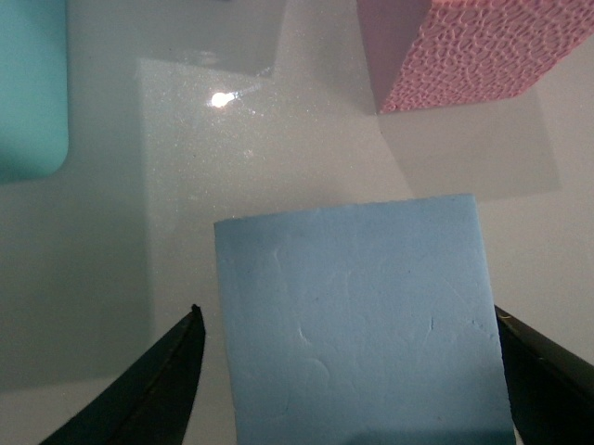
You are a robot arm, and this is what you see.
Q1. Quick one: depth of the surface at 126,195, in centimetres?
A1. approximately 14.9 centimetres

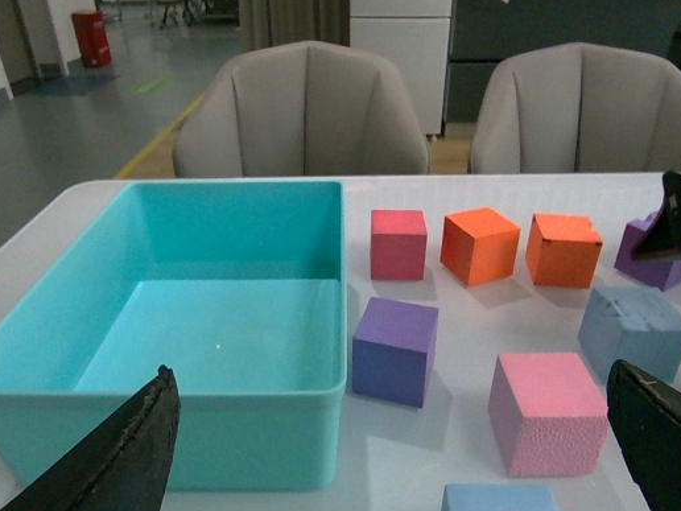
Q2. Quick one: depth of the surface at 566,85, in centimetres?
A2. approximately 103.4 centimetres

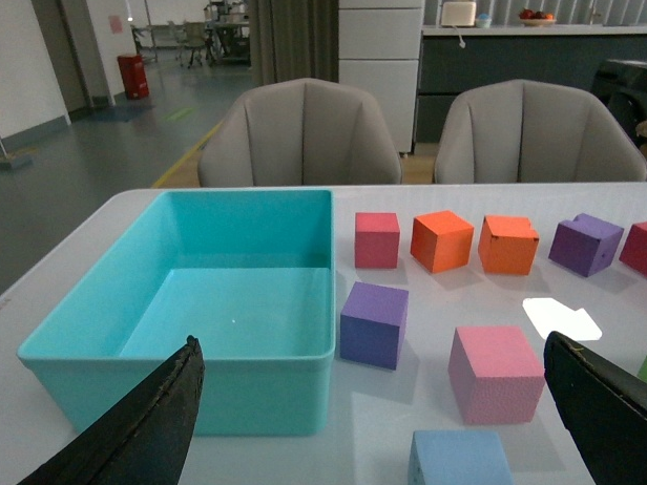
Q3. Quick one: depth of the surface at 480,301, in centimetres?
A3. approximately 52.5 centimetres

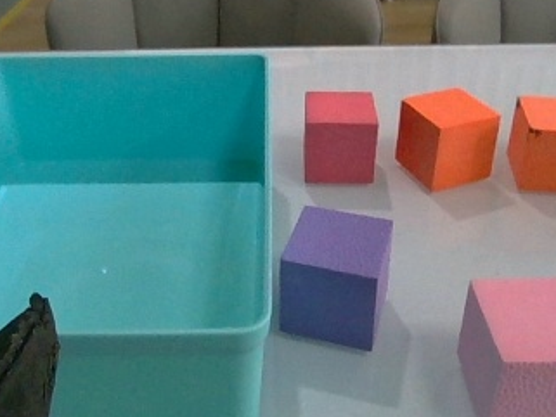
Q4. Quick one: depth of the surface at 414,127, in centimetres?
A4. approximately 57.7 centimetres

